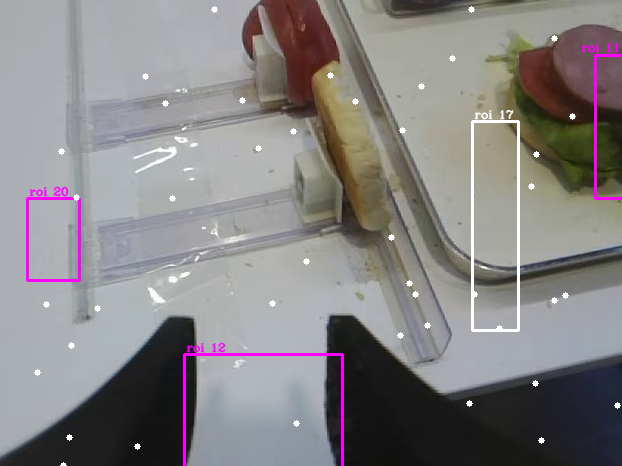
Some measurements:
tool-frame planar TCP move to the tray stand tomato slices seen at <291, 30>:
right: 2.2 cm; up: 5.7 cm
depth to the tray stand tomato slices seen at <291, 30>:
33.4 cm
